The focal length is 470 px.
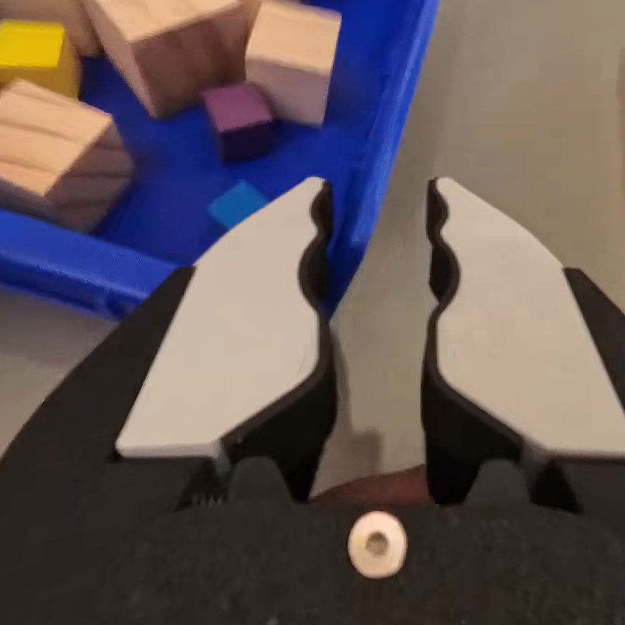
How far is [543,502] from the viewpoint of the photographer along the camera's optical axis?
0.07 metres

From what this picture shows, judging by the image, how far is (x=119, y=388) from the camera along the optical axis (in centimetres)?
7.8

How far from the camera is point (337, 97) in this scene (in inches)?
9.47

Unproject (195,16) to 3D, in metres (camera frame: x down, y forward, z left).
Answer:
(-0.124, 0.183, 0.048)

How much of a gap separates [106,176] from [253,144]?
6.1cm

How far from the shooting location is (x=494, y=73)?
0.26 meters

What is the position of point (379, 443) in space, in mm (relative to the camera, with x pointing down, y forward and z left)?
(47, 190, -27)

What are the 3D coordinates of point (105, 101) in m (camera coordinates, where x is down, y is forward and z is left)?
(-0.104, 0.228, 0.098)

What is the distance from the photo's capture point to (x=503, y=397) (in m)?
0.07

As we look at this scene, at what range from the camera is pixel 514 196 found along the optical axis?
22.9 cm

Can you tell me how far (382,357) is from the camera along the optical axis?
7.87 inches

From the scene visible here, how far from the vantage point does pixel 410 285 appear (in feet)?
0.69

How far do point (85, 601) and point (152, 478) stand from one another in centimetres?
1.4

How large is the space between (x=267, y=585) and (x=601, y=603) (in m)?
0.03

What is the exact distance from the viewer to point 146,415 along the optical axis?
0.07m
